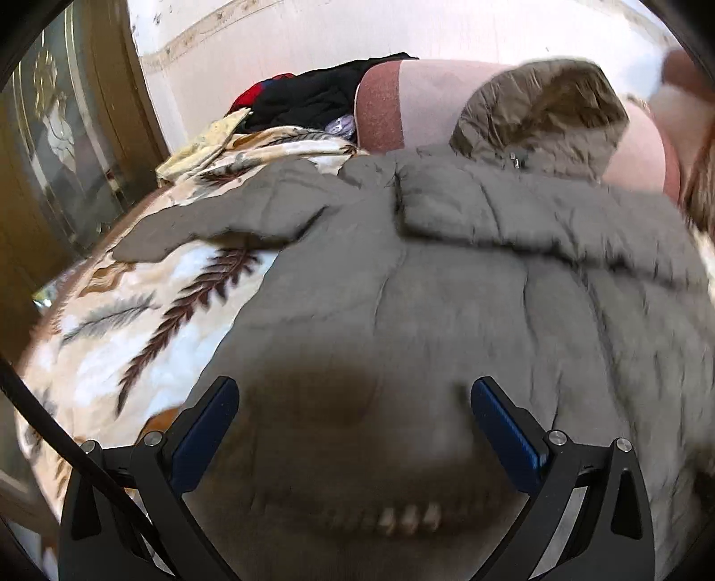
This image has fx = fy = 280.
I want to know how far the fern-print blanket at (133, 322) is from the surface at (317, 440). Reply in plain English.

Measured point to point, the fern-print blanket at (133, 322) and the surface at (317, 440) are 26 cm apart.

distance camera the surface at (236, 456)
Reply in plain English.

The camera sees the surface at (236, 456) at a depth of 11 cm.

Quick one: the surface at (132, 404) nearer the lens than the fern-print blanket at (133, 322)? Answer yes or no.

yes

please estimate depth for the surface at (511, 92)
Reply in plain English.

The camera is separated from the surface at (511, 92) by 25 cm.

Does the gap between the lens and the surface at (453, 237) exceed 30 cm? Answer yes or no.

no

